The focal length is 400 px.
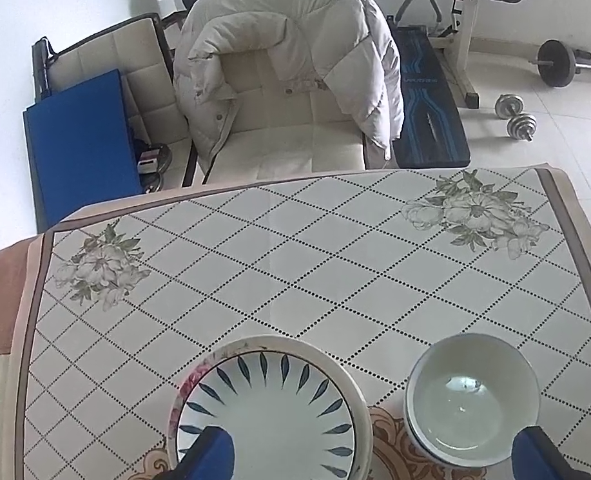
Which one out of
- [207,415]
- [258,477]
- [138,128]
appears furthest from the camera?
[138,128]

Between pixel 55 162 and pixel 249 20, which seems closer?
pixel 249 20

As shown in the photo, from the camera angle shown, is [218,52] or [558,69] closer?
[218,52]

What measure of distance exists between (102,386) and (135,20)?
0.921 m

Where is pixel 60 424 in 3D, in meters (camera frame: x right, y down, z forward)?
(-0.325, 0.217, 0.418)

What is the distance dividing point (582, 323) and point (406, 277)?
0.743 ft

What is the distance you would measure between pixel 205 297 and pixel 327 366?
19.2 cm

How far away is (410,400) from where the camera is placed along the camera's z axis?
285mm

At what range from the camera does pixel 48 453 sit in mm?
398

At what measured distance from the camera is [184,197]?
587 millimetres

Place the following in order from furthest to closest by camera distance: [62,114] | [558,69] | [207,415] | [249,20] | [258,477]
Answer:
1. [558,69]
2. [62,114]
3. [249,20]
4. [207,415]
5. [258,477]

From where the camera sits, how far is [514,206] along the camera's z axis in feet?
1.568

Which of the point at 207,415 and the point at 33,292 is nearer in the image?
the point at 207,415

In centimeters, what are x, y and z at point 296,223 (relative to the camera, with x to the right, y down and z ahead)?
(0.1, -2.2, 51.5)

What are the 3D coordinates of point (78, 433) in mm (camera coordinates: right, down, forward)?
(-290, 222, 408)

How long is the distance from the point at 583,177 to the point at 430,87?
2.495 feet

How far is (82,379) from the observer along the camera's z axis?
0.448m

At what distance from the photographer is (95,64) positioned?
0.952m

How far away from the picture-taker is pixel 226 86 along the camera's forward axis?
0.969 metres

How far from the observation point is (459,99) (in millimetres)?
1706

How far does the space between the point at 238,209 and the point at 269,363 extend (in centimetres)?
24.0

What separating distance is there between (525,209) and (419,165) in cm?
96.3

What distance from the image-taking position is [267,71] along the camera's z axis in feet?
3.169
